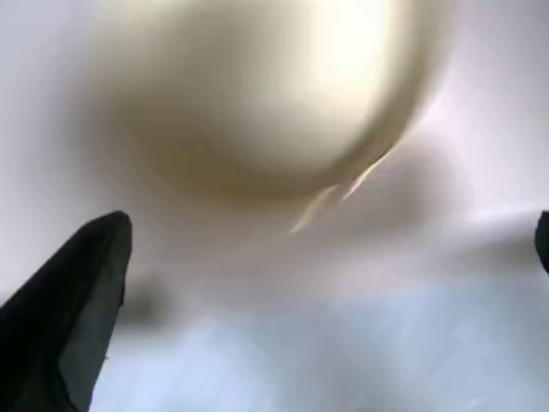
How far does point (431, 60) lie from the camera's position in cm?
24.4

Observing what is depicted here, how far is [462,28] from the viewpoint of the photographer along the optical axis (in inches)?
9.59

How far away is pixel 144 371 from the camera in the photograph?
26.6 centimetres

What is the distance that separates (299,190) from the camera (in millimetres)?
253

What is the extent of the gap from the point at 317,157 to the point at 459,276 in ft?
0.273

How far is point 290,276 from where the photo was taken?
24.7cm

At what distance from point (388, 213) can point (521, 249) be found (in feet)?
0.189

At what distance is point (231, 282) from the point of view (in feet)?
0.837

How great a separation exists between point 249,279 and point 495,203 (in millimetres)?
114

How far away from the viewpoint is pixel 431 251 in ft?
0.753

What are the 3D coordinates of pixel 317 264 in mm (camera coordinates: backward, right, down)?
(-244, 20, 27)

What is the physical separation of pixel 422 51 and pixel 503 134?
52mm

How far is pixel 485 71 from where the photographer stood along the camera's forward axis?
0.777ft

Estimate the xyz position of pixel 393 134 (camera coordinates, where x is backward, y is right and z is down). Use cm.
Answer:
(-24.4, 5.4, -3.2)
